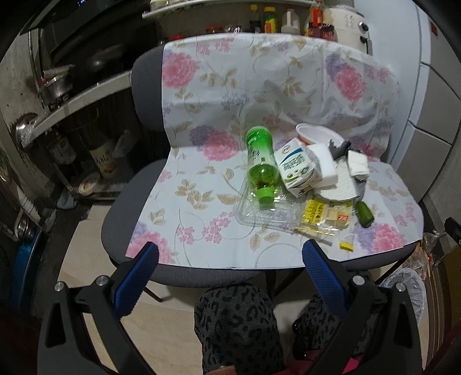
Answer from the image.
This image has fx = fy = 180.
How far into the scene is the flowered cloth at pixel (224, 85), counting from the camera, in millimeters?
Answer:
About 396 mm.
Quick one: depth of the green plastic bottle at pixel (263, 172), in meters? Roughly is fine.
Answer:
About 0.33 m.
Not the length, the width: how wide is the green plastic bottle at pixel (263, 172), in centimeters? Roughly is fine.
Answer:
About 5 cm.
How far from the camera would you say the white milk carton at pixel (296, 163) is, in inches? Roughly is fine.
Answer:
About 13 in.
